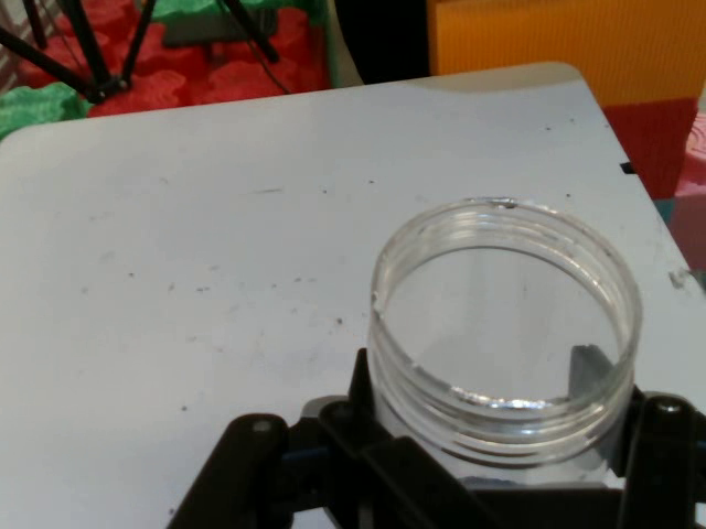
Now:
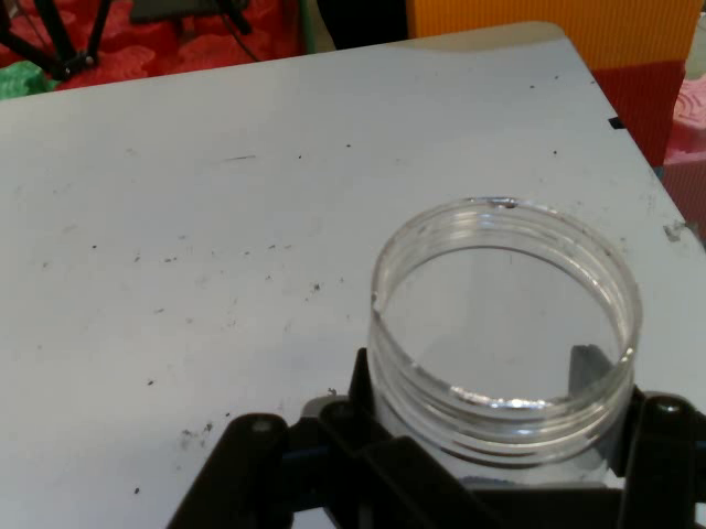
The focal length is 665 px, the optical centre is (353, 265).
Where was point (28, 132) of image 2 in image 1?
[66, 158]
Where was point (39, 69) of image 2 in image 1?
[73, 91]
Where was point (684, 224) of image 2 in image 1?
[689, 272]
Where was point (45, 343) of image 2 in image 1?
[85, 366]
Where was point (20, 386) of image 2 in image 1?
[61, 407]
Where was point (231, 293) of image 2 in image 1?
[257, 324]
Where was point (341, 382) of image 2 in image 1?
hidden
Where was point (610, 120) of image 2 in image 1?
[622, 165]
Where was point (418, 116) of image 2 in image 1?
[437, 154]
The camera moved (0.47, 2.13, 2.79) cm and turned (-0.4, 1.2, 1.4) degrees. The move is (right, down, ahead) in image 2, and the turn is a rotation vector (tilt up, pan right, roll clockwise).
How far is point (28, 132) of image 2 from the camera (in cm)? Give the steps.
Same point in image 1: (66, 158)
Lens distortion: small
Corrected for the turn = (66, 158) rotated by (0.4, -1.2, -1.4) degrees = (46, 159)
Disparity in y = 159 - 132 = 27 px
Pixels from centre = 159 - 265 = -106 px
Depth = (focal length * move down - pixels from centre * move ahead) / disparity = (665 * 2.13 - (-106) * 2.79) / 27 = (1416.45 - (-295.74)) / 27 = 1712.19 / 27 = 63.4 cm
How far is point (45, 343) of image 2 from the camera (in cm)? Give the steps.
Same point in image 1: (85, 366)
Lens distortion: small
Corrected for the turn = (85, 366) rotated by (0.4, -1.2, -1.4) degrees = (71, 369)
Disparity in x = 71 - 45 = 26 px
Pixels from centre = 71 - 353 = -282 px
Depth = (focal length * move right - pixels from centre * move ahead) / disparity = (665 * 0.47 - (-282) * 2.79) / 26 = (312.55 - (-786.78)) / 26 = 1099.33 / 26 = 42.3 cm
